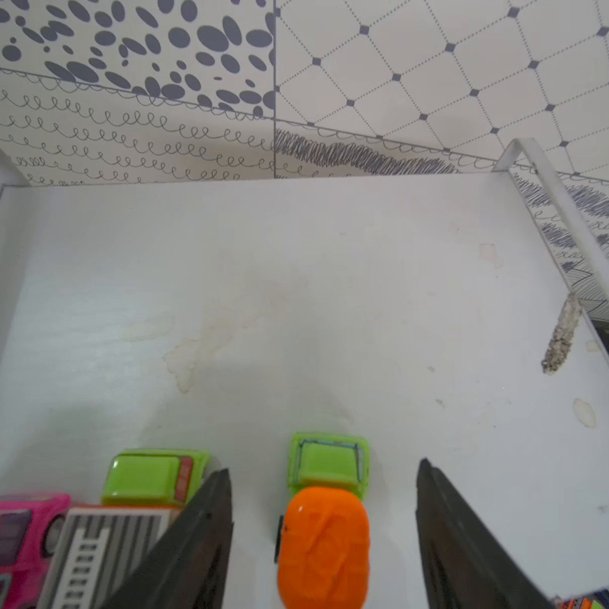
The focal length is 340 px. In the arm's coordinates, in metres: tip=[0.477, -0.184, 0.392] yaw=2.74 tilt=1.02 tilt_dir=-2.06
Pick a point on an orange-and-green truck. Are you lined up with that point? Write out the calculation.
Orange-and-green truck: pixel (325, 528)
Spot straight below the gripper: (322, 490)
Offset right in the picture ~ 0.001 m
Offset up in the picture ~ -0.008 m
Picture right, in the arm's axes = (cos(yaw), sin(yaw)) = (cos(2.74), sin(2.74)) = (-0.920, 0.391)
Picture up, in the arm's axes = (-sin(yaw), cos(yaw)) = (-0.391, -0.920)
Move = offset right * picture right + offset up * picture up = 0.001 * (-0.920, 0.391) + (-0.008) * (-0.391, -0.920) = (0.002, 0.008) m
New position = tip + move = (0.477, -0.184) + (0.002, 0.008) = (0.479, -0.176) m
Distance to move = sqrt(0.002**2 + 0.008**2) = 0.008 m
Lined up (within 0.02 m)? 0.008 < 0.02, so yes
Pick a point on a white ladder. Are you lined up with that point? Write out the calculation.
White ladder: pixel (86, 557)
Spot straight below the gripper: (322, 490)
Offset right in the picture ~ -0.058 m
Offset up in the picture ~ -0.014 m
Picture right, in the arm's axes = (cos(yaw), sin(yaw)) = (cos(2.74), sin(2.74)) = (-0.920, 0.391)
Picture up, in the arm's axes = (-sin(yaw), cos(yaw)) = (-0.391, -0.920)
Move = offset right * picture right + offset up * picture up = -0.058 * (-0.920, 0.391) + (-0.014) * (-0.391, -0.920) = (0.059, -0.010) m
New position = tip + move = (0.477, -0.184) + (0.059, -0.010) = (0.536, -0.194) m
Distance to move = sqrt(0.059**2 + (-0.010)**2) = 0.060 m
Lined up (within 0.02 m)? 0.060 >= 0.02, so no
